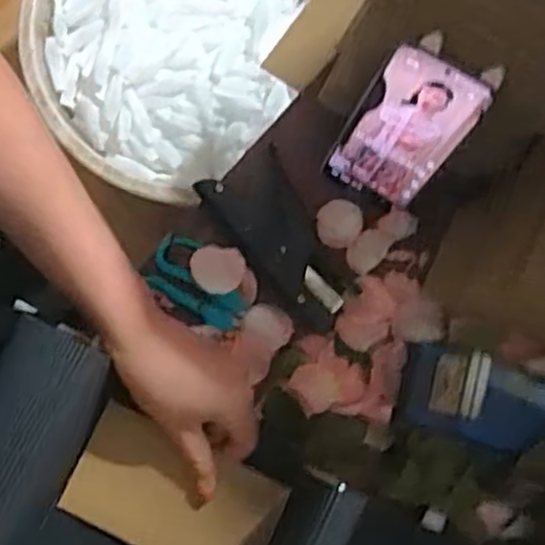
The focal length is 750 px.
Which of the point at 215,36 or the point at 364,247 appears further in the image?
the point at 215,36

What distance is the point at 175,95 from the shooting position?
46.36 inches

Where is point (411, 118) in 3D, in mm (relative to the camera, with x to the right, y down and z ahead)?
(98, -110, 543)

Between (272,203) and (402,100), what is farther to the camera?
(272,203)

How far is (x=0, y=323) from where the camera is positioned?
0.467 metres

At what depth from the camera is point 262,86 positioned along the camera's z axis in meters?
1.211

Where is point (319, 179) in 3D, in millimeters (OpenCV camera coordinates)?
(38, -78, 633)

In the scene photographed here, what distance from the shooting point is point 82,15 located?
1177 millimetres

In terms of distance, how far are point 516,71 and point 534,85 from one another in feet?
0.051

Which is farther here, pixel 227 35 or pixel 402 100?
pixel 227 35

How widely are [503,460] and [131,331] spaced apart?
0.302 meters

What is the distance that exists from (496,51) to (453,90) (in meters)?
0.040

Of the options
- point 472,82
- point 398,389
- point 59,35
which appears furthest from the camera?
point 59,35

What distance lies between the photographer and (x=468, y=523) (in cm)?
56.7

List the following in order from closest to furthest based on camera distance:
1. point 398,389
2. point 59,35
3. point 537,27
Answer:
point 537,27 → point 398,389 → point 59,35

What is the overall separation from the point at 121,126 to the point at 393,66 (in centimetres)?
74.0

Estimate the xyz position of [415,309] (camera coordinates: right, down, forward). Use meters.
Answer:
(0.112, 0.029, 0.614)

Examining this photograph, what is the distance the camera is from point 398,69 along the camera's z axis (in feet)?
1.690

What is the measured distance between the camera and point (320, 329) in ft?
1.981

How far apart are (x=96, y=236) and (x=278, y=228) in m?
0.201

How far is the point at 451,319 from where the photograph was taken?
62.1cm

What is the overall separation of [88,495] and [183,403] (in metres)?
0.103

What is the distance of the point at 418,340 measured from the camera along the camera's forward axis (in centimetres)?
60.3
